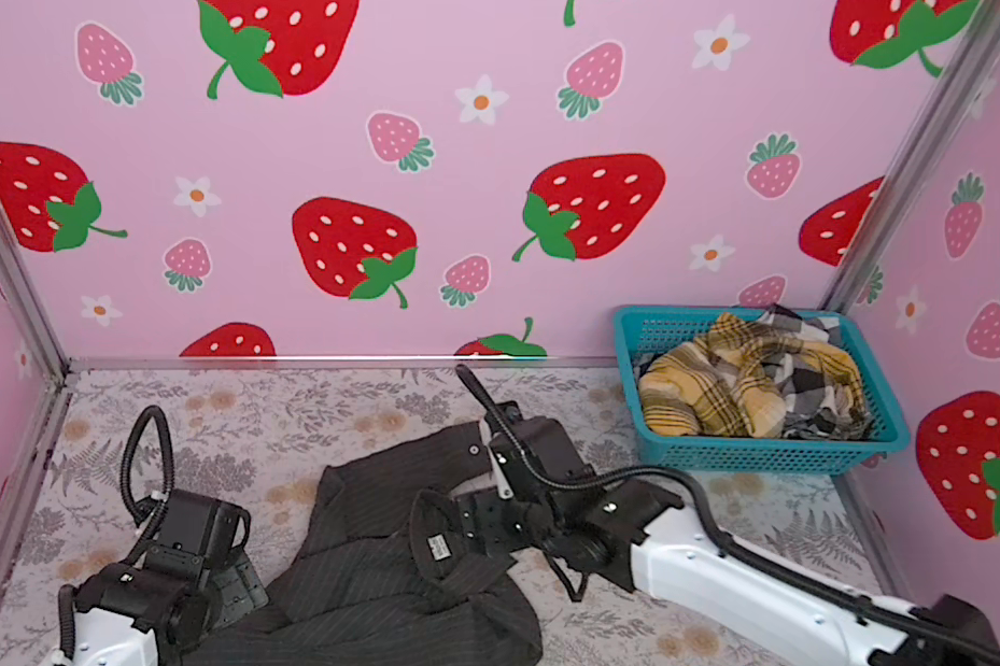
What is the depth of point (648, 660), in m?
0.93
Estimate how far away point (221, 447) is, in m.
1.13
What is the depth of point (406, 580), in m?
0.98
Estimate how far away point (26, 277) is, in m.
1.12
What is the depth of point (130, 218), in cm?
107.8
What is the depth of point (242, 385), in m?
1.21
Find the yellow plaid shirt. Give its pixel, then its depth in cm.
(676, 386), 105.2 cm
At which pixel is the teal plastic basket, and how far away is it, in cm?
(639, 329), 117.6 cm
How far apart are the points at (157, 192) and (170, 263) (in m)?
0.11
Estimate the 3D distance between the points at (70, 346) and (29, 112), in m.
0.39
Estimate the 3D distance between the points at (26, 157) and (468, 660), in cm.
82.6
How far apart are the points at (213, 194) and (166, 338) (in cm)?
27.3
